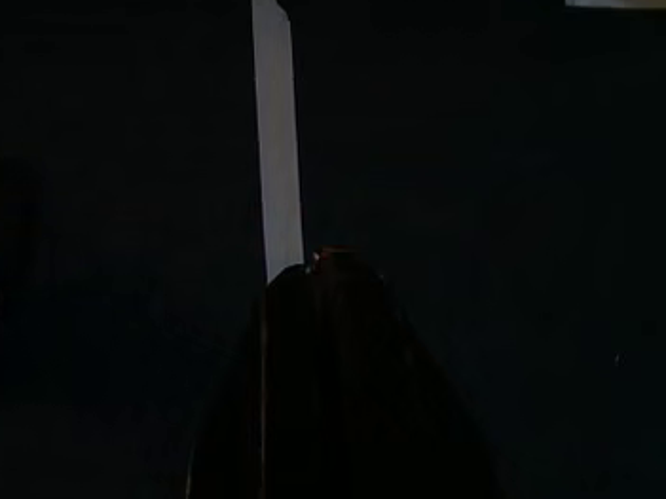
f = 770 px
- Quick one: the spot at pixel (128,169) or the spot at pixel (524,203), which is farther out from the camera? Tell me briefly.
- The spot at pixel (524,203), I'd say.
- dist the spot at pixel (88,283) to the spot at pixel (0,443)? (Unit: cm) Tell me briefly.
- 13.0 cm or so.
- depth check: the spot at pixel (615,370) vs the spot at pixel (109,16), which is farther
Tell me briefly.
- It would be the spot at pixel (615,370).
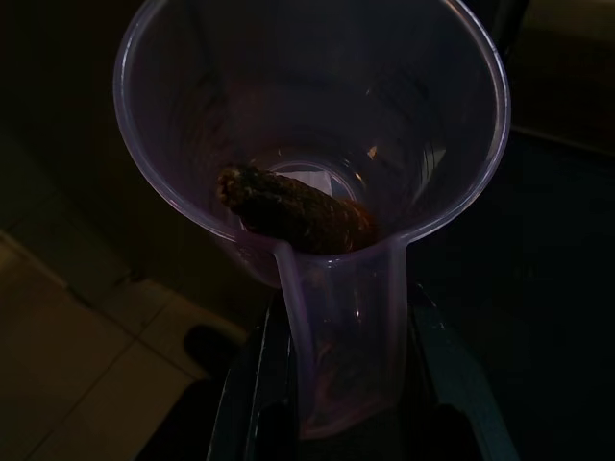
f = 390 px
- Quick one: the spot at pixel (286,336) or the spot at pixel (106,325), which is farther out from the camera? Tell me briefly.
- The spot at pixel (106,325), I'd say.
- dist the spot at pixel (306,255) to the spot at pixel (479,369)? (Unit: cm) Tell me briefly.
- 3.7 cm or so.
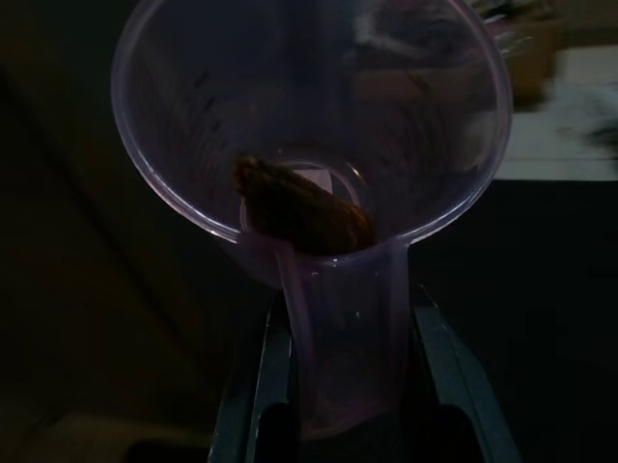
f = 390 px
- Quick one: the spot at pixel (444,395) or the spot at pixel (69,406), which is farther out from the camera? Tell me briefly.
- The spot at pixel (69,406), I'd say.
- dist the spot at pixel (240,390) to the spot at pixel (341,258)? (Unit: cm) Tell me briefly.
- 3.0 cm or so.
